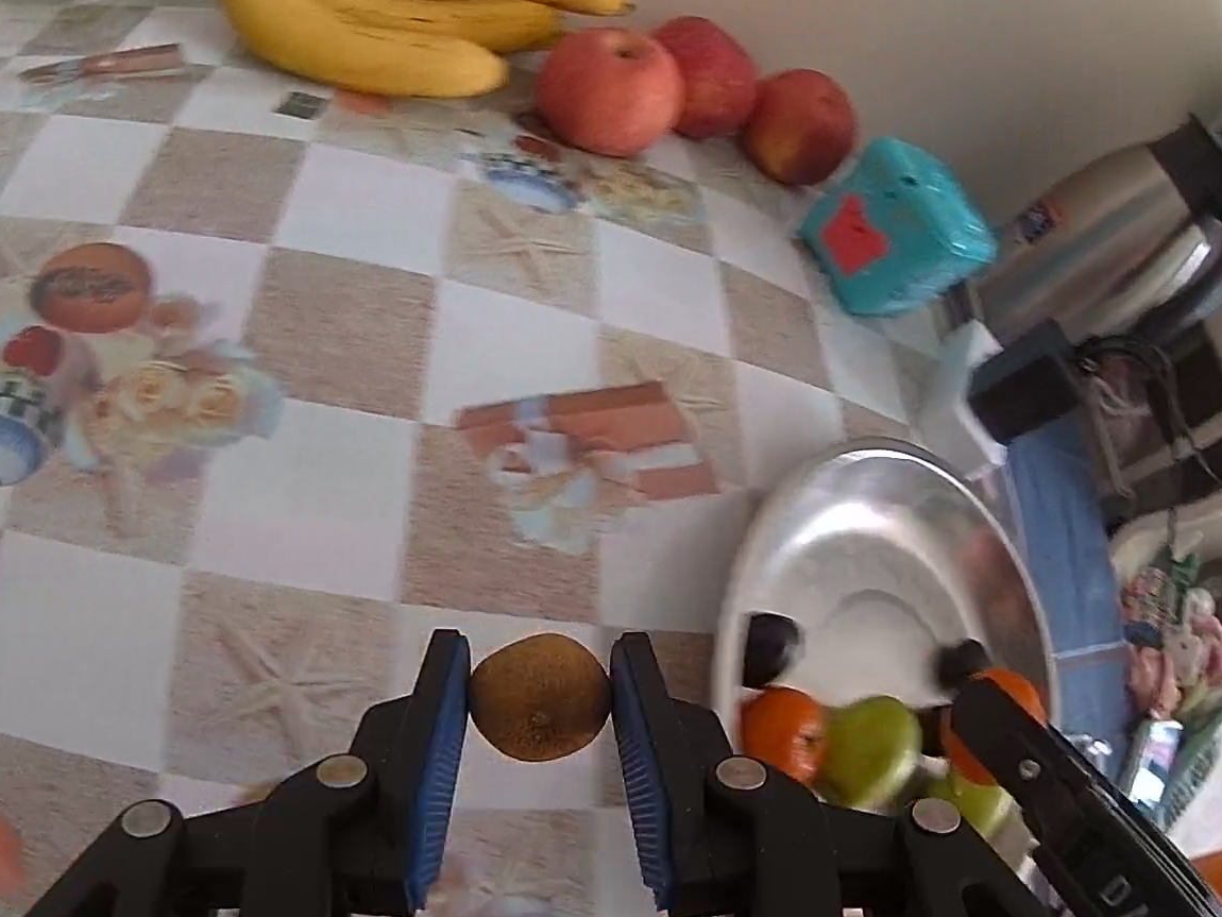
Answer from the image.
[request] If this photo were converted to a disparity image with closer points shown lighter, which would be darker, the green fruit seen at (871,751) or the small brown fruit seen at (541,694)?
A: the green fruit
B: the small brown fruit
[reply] A
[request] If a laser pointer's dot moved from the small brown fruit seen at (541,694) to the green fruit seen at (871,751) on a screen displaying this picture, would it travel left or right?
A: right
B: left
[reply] A
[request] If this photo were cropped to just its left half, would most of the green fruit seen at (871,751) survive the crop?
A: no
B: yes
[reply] A
